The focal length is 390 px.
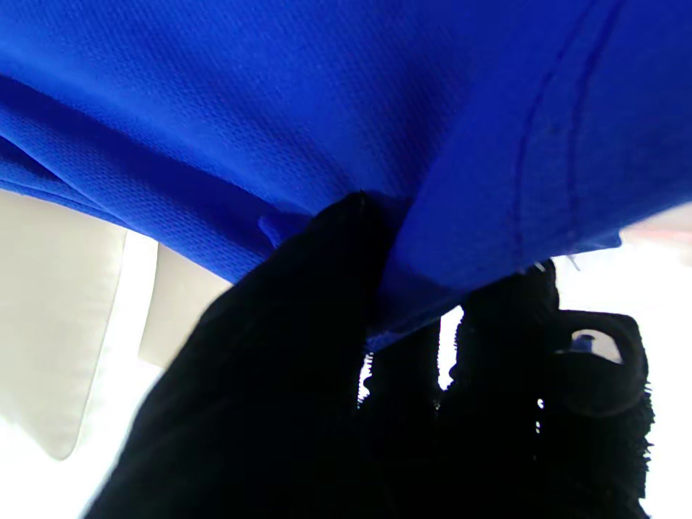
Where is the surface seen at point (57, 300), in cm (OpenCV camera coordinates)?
(-26.5, 3.8, 37.2)

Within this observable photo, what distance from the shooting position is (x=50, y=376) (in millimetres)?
356

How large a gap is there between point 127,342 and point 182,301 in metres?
0.059

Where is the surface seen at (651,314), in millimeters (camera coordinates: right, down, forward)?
(268, 49, 331)

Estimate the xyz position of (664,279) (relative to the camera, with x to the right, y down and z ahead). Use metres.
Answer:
(0.279, 0.017, 0.329)

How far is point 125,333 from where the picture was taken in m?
0.365

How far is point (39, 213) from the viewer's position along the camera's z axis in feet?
1.295

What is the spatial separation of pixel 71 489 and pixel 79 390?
84mm

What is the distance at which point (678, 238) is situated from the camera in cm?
27.2

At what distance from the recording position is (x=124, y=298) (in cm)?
37.2

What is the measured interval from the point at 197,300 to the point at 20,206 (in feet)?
0.658

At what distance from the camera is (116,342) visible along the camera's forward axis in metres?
0.362

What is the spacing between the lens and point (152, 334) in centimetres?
36.8

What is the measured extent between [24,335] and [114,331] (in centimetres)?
7.9

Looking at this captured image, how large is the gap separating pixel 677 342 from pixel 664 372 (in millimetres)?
28

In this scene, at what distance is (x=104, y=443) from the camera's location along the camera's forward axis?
1.141ft

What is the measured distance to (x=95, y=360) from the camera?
358 mm
